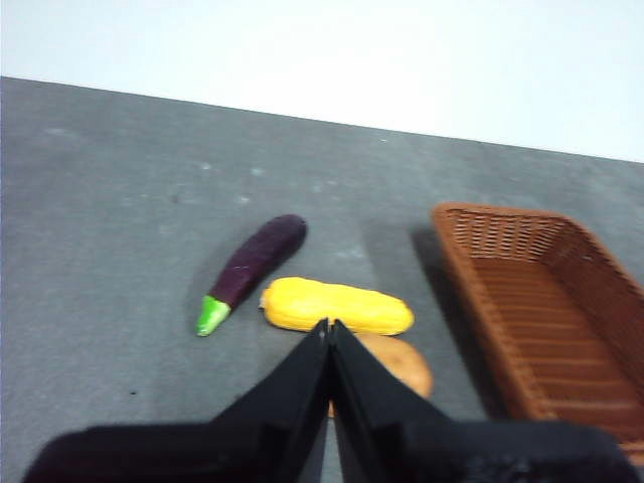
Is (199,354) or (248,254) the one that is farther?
(248,254)

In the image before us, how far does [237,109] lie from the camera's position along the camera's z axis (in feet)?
2.420

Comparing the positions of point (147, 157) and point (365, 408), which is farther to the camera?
point (147, 157)

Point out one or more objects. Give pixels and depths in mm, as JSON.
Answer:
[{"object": "potato", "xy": [401, 360], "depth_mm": 328}]

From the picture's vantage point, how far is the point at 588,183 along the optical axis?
79.1cm

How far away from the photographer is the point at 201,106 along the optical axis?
716mm

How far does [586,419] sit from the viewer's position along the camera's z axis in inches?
15.07

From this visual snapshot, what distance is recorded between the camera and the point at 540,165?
81.4 centimetres

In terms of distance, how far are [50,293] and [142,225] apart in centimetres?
11.3

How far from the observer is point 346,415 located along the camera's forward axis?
96mm

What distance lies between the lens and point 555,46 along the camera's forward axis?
0.748 meters

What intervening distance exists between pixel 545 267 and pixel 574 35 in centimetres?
43.4

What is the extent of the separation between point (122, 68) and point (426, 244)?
1.676 feet

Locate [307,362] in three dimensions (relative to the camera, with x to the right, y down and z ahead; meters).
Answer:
(-0.005, 0.027, 0.102)

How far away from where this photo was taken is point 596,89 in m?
0.809

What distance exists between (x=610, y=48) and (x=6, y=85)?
0.935 m

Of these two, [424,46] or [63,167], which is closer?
[63,167]

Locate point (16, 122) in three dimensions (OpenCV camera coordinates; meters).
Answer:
(-0.389, -0.149, 0.569)
